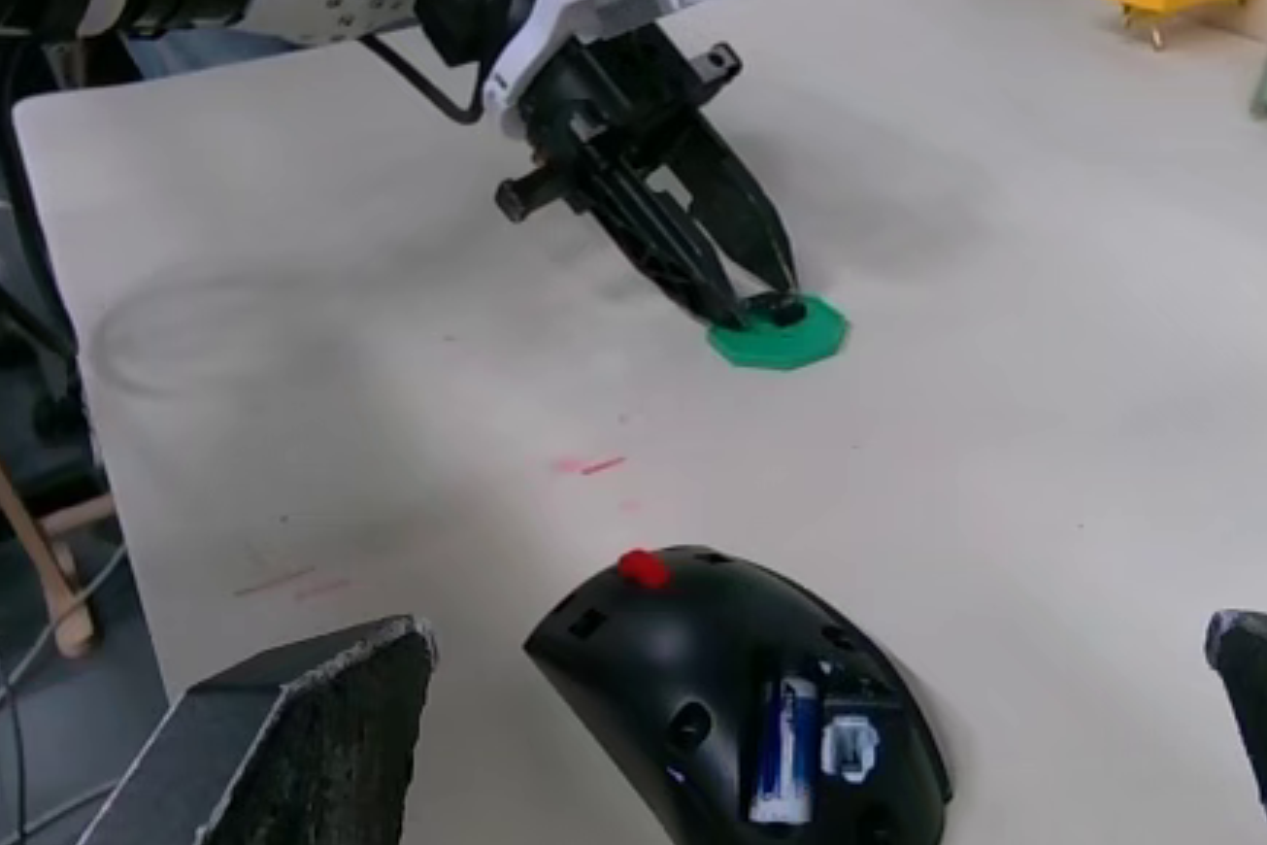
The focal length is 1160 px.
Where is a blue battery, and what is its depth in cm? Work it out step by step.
Position in the image: (790, 703)
Edge pixels: (779, 822), (795, 677)
Apparent size = √((795 - 779)² + (822 - 677)²) = 146 px
Actual size ≈ 3.0 cm
Depth = focal length · actual size / apparent size = 1160 · 3.0 / 146 = 23.8 cm
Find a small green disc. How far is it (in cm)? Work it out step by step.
Position in the image: (764, 348)
Edge pixels: (725, 358), (843, 316)
Apparent size = √((843 - 725)² + (358 - 316)²) = 125 px
Actual size ≈ 4.4 cm
Depth = focal length · actual size / apparent size = 1160 · 4.4 / 125 = 40.8 cm
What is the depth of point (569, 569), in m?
0.310
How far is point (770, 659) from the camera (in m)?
0.238
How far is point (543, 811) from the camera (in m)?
0.250
